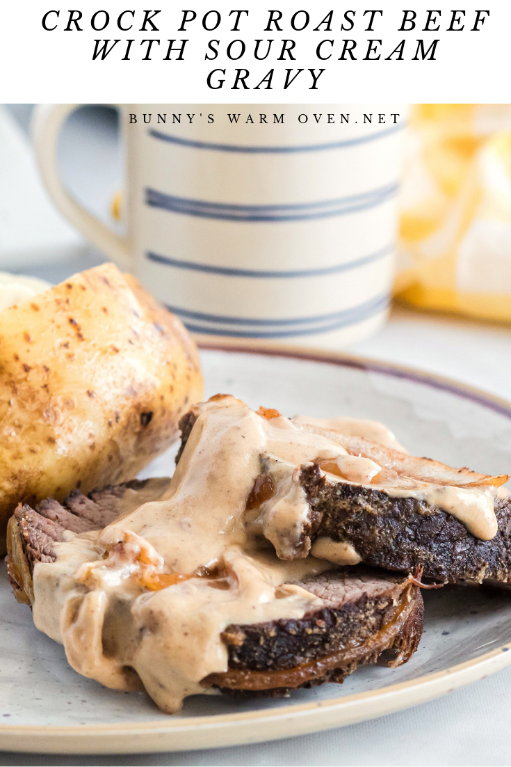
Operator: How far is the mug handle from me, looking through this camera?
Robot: Around 0.454 m.
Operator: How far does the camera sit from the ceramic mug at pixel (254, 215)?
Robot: The depth is 0.433 m.
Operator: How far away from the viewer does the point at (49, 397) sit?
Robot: Close to 0.333 m.
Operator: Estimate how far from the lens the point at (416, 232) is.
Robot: Close to 0.502 m.
